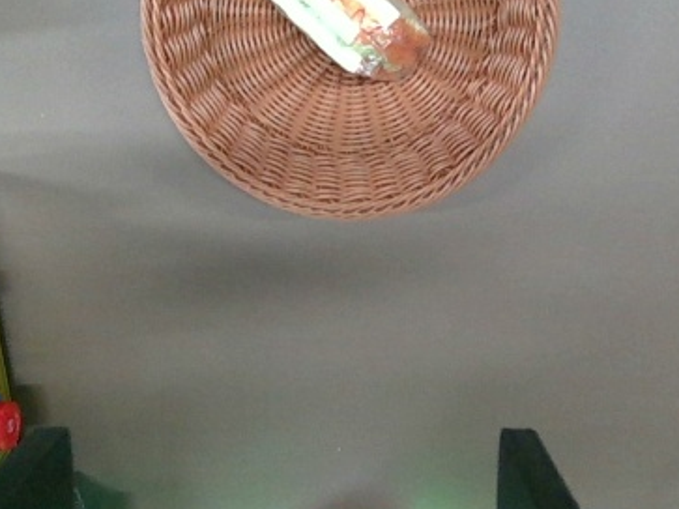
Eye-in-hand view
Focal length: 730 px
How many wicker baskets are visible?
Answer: Just one
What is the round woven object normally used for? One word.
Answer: Storage
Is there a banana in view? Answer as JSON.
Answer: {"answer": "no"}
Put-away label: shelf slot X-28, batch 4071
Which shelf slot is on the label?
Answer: The label gives shelf slot X-28.
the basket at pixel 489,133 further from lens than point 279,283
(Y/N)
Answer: N
